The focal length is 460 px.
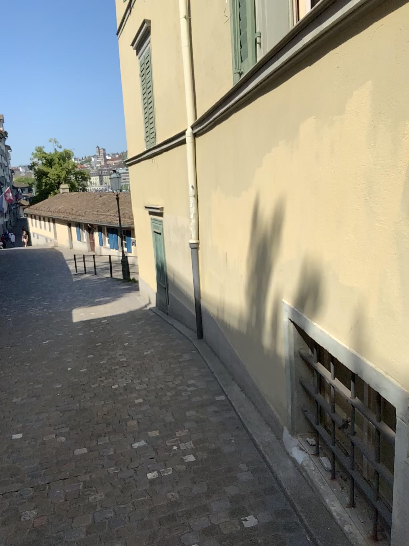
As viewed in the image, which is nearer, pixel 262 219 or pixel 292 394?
pixel 292 394

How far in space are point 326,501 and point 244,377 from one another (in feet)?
6.21

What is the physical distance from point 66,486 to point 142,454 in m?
0.54

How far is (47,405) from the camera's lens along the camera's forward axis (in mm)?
4387

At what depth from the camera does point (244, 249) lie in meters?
3.60

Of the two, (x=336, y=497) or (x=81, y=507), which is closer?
(x=336, y=497)

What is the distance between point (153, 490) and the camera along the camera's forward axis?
2.67 m

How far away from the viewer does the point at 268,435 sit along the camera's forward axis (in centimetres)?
310

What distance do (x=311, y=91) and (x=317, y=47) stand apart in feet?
0.63

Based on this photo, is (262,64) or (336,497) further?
(262,64)

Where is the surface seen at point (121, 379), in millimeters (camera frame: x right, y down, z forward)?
(-900, 1160, 4902)

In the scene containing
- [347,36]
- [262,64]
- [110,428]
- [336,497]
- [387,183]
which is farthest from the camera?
[110,428]

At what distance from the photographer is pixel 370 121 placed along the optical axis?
165 centimetres

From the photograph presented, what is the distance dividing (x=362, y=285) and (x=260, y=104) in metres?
1.75

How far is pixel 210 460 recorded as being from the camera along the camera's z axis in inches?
116

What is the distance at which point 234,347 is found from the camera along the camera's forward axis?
432 cm

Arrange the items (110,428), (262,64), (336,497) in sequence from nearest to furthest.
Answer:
(336,497)
(262,64)
(110,428)

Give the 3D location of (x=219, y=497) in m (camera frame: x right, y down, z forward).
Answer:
(0.08, 1.24, 2.52)

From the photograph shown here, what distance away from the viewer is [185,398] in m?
4.13

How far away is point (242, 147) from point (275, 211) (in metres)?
0.94

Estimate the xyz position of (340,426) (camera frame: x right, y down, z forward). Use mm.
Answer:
(699, 800, 2359)

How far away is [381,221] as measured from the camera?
160 centimetres

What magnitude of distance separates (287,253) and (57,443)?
91.2 inches
